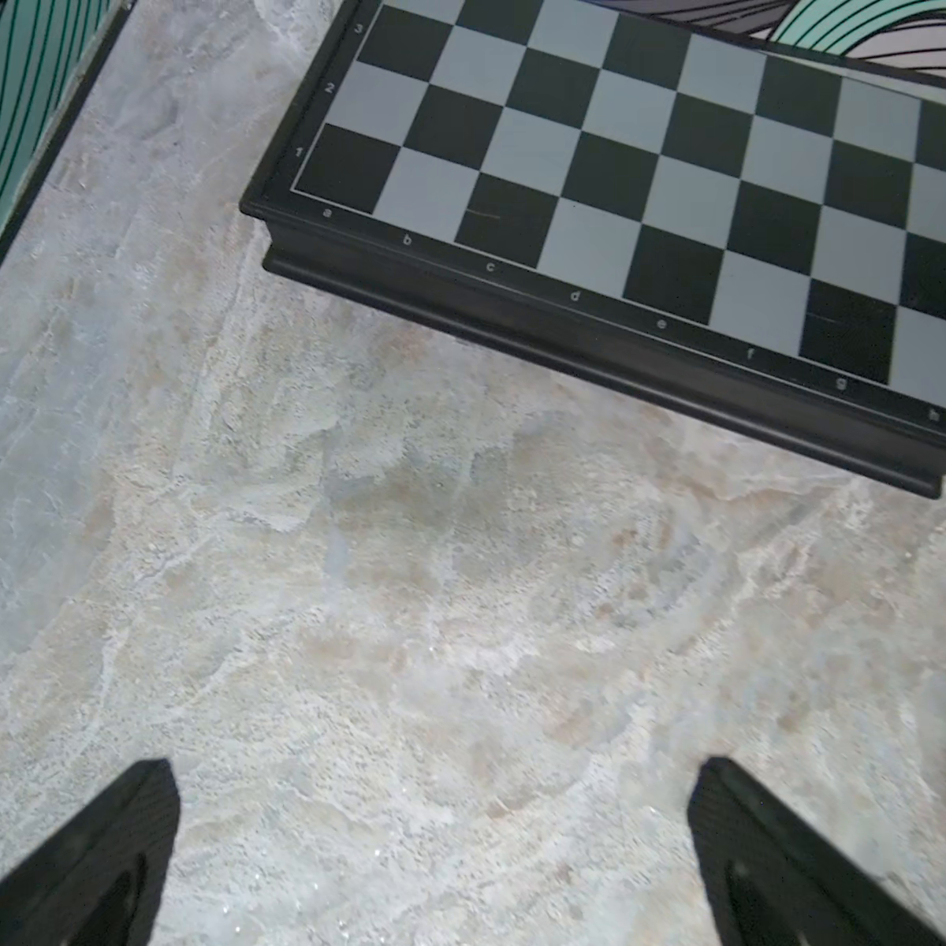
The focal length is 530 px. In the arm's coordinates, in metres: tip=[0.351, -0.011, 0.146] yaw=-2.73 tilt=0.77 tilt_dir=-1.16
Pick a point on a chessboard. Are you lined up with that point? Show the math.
Chessboard: pixel (664, 187)
Where the gripper would land if lowered vertically: (427, 712)
Offset right in the image ≈ 0.114 m
Offset up in the image ≈ 0.222 m
Image right, in the arm's axes = (cos(yaw), sin(yaw)) = (cos(-2.73), sin(-2.73)) = (-0.916, -0.400)
Image up, in the arm's axes = (-sin(yaw), cos(yaw)) = (0.400, -0.916)
Move = offset right · image right + offset up · image up = 0.114 · (-0.916, -0.400) + 0.222 · (0.400, -0.916) = (-0.016, -0.249) m
Goal = tip + move = (0.351, -0.011) + (-0.016, -0.249) = (0.335, -0.260) m
Distance to move = √((-0.016)² + (-0.249)²) = 0.250 m
Lined up (within 0.02 m)? 0.250 ≥ 0.02, so no
